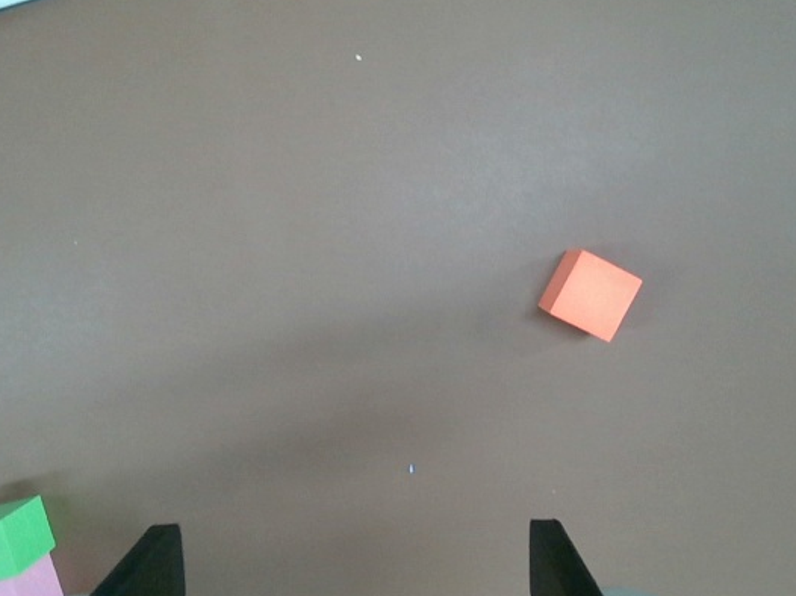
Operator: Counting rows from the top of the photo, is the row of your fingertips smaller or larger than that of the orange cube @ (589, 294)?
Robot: The row number is larger for the fingertips.
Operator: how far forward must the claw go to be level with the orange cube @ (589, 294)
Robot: About 350 mm.
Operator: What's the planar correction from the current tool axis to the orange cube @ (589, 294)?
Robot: It's 182 mm right and 41 mm up.
